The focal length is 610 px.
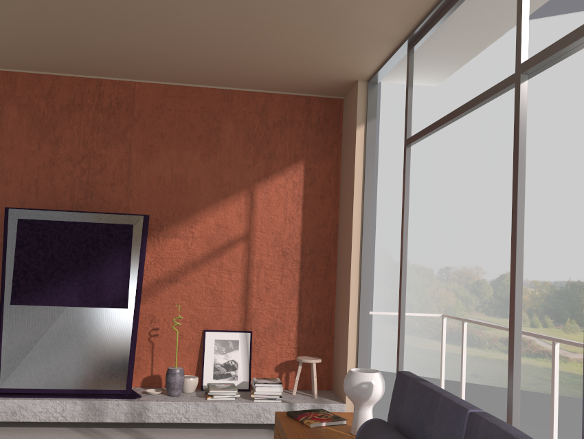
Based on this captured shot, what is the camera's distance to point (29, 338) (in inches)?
201

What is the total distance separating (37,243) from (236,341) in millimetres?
1981

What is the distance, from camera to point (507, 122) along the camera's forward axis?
21444 millimetres

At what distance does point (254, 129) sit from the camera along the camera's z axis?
596 centimetres

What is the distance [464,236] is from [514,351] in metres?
19.8

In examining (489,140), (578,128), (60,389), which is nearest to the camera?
(60,389)

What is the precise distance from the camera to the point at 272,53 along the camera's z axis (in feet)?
16.2

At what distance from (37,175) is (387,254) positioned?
61.5ft

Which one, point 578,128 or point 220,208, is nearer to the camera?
point 220,208

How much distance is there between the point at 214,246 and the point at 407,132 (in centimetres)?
225

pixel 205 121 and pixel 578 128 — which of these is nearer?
pixel 205 121

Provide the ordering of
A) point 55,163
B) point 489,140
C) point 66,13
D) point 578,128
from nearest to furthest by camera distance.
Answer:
1. point 66,13
2. point 55,163
3. point 578,128
4. point 489,140

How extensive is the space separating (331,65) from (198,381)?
10.2ft

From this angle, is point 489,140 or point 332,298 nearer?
point 332,298

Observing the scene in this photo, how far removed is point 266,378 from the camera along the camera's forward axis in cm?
557

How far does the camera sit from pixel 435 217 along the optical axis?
2248 cm

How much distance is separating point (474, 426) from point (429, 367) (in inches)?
824

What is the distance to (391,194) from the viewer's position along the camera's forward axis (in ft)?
77.0

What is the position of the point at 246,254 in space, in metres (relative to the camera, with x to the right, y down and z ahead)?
(-0.44, 0.34, 5.86)

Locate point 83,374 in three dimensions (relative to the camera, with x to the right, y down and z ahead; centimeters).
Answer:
(-176, 131, 511)

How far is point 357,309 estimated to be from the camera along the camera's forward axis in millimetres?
5387

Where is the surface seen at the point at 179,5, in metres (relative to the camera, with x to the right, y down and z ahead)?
(-0.75, -1.43, 4.12)

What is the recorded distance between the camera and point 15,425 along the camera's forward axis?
515cm
